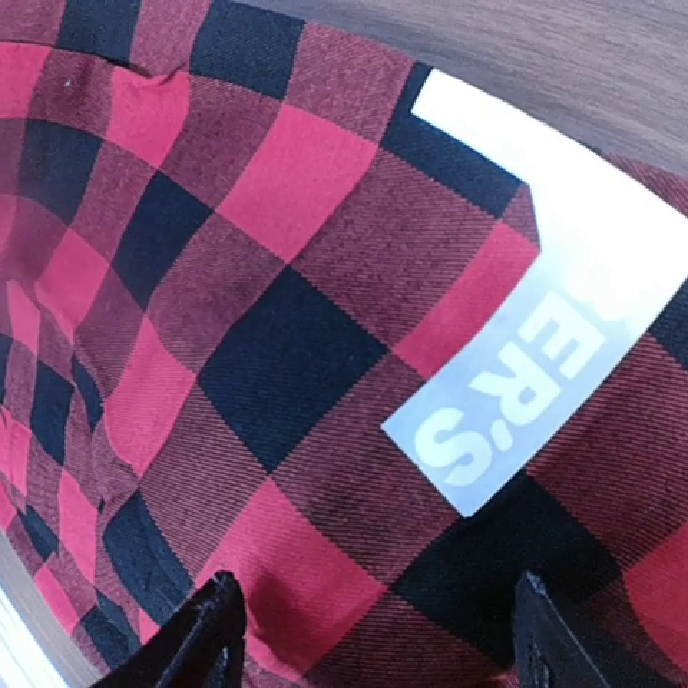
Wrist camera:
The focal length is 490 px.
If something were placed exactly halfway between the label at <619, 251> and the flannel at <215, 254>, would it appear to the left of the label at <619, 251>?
yes
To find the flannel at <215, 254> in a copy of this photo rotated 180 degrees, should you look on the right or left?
right
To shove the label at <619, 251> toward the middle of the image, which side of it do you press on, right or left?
right
